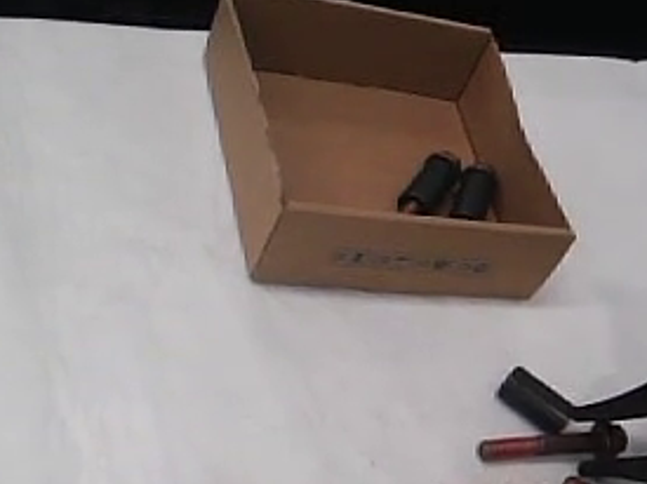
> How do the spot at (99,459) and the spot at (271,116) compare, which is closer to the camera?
the spot at (99,459)
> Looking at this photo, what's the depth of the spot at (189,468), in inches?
18.4 in
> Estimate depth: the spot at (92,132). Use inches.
22.6 in
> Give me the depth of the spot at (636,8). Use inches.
31.7 in
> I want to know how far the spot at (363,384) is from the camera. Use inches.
20.7 in
